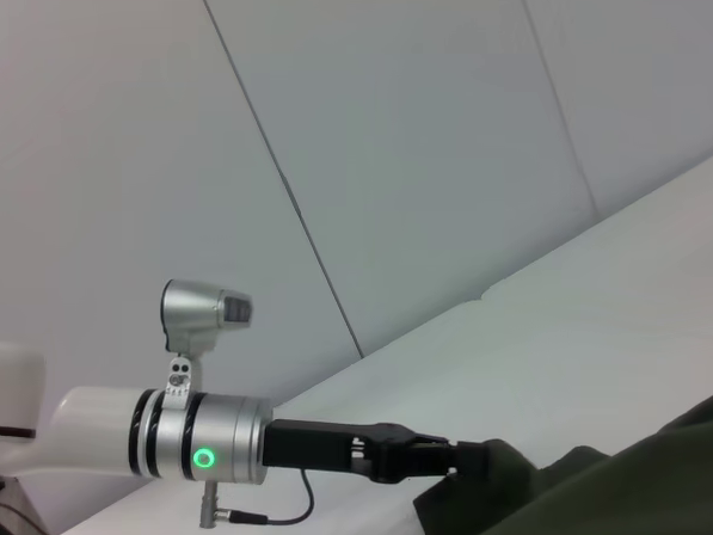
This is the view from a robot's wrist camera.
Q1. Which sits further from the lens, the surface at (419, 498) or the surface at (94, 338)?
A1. My answer is the surface at (94, 338).

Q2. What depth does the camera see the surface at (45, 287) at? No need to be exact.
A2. Around 80 centimetres.

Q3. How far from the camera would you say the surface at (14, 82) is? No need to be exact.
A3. Estimated at 76 centimetres.

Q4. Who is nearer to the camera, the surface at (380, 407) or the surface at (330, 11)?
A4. Closer: the surface at (380, 407)

